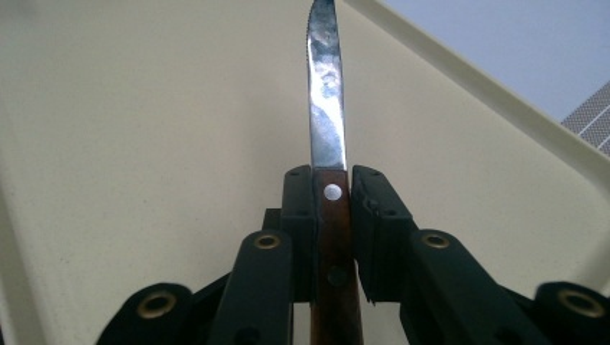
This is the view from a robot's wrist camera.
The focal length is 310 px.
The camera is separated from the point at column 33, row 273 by 0.127 m.
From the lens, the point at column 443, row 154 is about 0.177 m away.
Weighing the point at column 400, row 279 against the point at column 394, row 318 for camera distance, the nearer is the point at column 400, row 279.
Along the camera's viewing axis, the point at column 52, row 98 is 0.179 m out.
